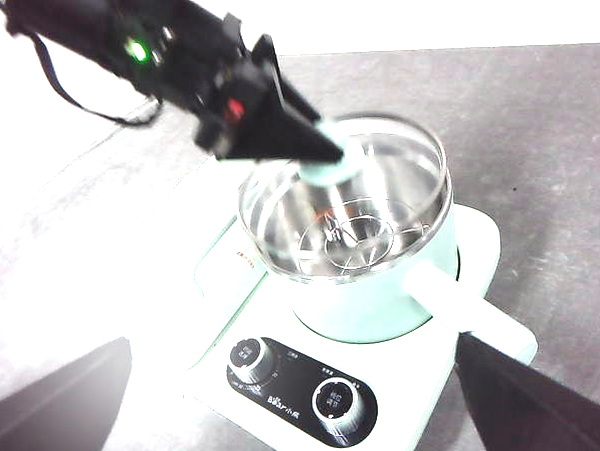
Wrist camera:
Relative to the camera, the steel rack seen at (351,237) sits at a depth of 35.1 cm.
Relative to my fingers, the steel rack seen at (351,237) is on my right.
